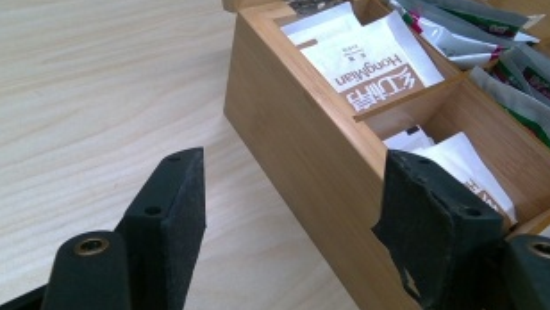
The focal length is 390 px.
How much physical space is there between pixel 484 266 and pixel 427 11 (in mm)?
174

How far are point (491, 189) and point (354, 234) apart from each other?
7.2 centimetres

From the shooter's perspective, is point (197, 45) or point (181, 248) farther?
point (197, 45)

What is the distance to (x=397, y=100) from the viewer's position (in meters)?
0.168

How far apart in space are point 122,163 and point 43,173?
39 mm

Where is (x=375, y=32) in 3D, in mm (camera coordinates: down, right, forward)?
(-64, 52, 204)

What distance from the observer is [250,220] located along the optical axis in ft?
0.667

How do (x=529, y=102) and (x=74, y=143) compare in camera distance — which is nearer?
(x=529, y=102)

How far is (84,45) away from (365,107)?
0.633 ft

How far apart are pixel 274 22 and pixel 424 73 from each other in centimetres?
7.9

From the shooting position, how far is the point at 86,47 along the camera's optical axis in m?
0.255

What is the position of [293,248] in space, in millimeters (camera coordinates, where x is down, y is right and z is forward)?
(48, 9, 199)

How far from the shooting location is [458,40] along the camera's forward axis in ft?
0.673

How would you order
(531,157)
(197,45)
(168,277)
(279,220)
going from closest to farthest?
(168,277) < (531,157) < (279,220) < (197,45)

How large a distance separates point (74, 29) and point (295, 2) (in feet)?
0.535

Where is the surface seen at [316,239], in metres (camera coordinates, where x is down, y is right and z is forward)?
(0.043, 0.021, 0.198)

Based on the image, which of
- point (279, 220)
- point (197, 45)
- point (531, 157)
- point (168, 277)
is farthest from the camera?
point (197, 45)

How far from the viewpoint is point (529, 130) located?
174 mm

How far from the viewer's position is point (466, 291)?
0.075 meters

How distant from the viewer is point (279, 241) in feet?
0.654

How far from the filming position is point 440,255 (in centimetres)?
7.7

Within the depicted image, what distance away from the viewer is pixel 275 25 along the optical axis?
0.183 meters

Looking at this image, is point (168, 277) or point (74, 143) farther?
point (74, 143)
